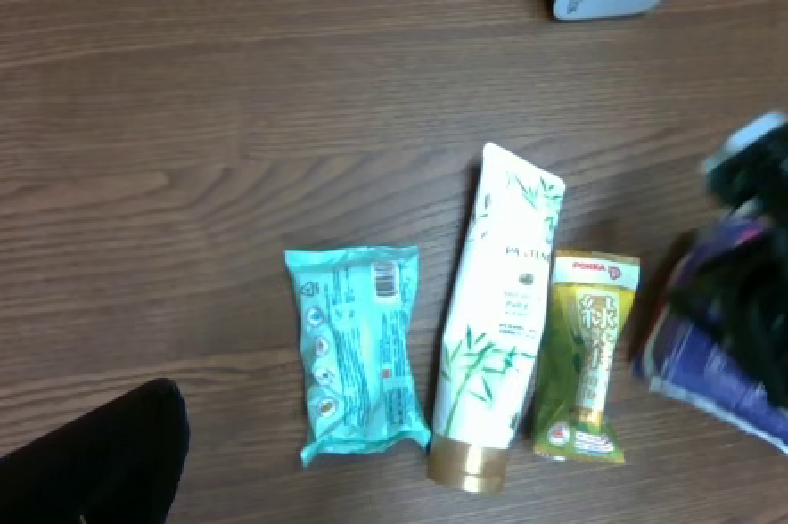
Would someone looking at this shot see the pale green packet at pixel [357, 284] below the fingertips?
no

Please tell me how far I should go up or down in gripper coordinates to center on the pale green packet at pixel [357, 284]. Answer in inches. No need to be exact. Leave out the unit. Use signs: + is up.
-5

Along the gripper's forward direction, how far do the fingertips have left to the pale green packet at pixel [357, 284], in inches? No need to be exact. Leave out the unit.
9

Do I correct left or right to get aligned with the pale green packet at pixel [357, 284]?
left

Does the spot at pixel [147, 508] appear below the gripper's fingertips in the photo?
yes

